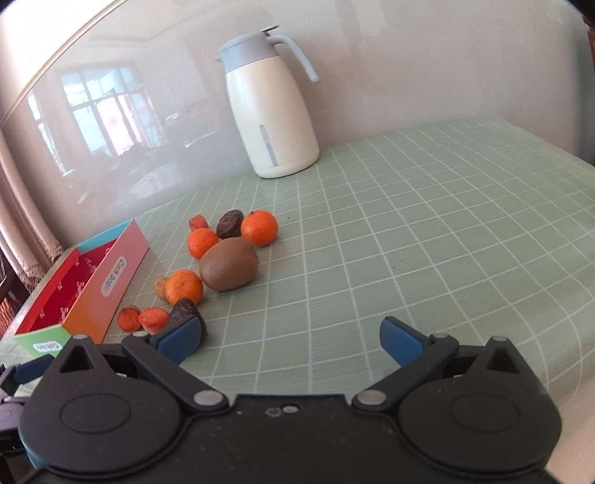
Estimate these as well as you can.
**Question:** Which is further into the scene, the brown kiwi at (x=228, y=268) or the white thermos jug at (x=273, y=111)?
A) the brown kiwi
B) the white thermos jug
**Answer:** B

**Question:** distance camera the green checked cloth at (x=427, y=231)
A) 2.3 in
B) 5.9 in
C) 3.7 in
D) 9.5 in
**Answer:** D

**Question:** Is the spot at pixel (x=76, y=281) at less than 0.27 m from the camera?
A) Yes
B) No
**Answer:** B

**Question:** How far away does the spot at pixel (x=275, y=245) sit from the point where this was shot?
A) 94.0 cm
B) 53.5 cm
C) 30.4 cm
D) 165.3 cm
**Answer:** C

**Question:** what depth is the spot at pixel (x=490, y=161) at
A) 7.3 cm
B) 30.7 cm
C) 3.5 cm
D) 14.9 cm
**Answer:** B

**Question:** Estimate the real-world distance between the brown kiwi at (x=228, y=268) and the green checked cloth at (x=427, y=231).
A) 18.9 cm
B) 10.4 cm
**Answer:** A

